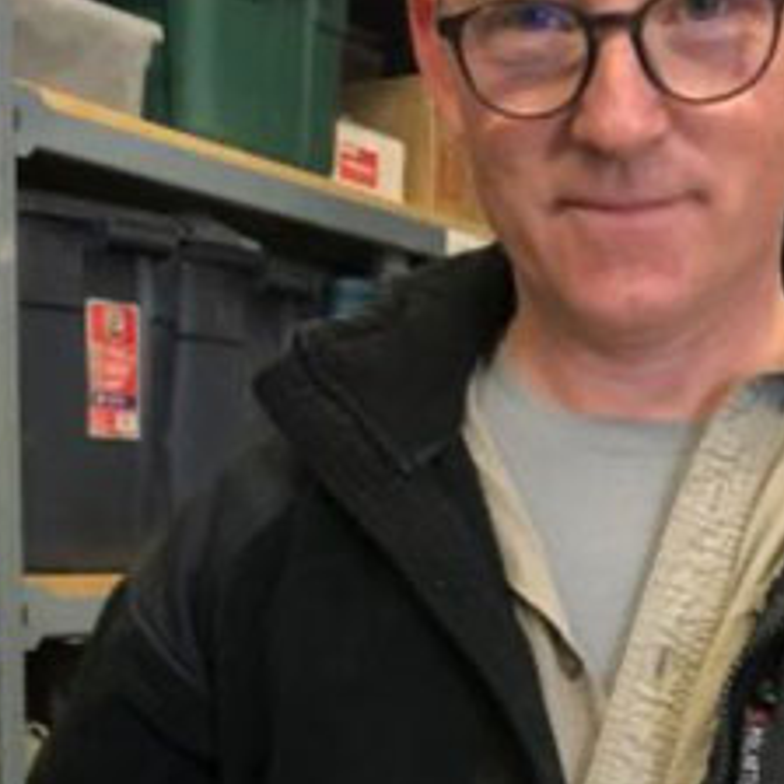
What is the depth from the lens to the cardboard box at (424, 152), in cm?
274.4
